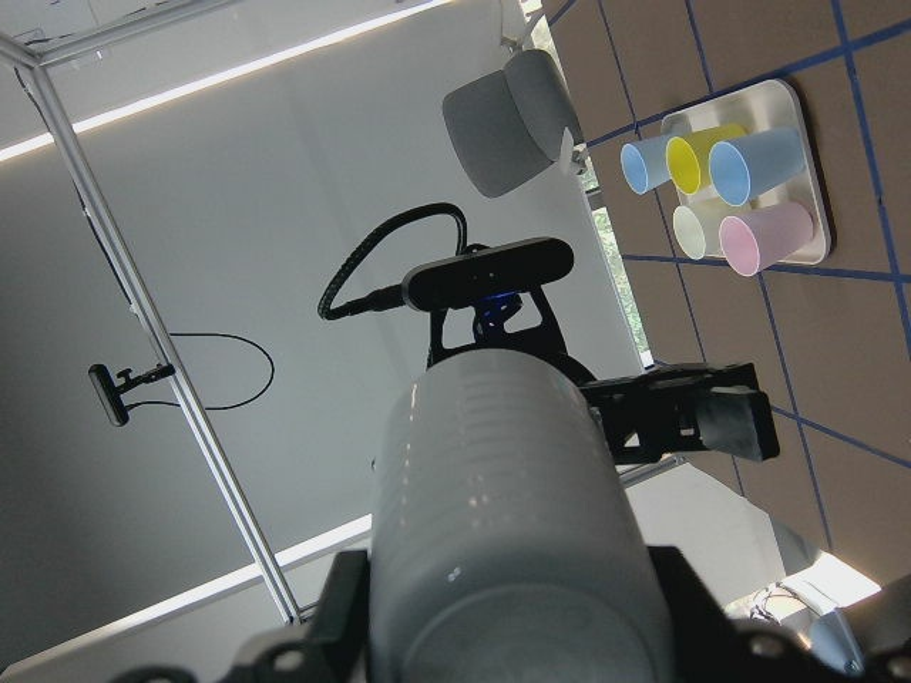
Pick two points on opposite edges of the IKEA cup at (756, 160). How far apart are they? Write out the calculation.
True size ≈ 6.4 cm
Edges: (750, 135), (764, 190)
Size in the image = √((764 - 750)² + (190 - 135)²) = 57 px
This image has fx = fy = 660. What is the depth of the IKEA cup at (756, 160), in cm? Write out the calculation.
Depth = focal length · true size / size in the image = 660 · 6.4 / 57 = 74.1 cm
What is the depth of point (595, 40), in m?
1.119
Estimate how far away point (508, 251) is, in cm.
33.0
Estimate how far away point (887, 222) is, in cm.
67.0
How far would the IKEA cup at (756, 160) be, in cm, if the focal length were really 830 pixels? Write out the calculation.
Depth = focal length · true size / size in the image = 830 · 6.4 / 57 = 93.2 cm
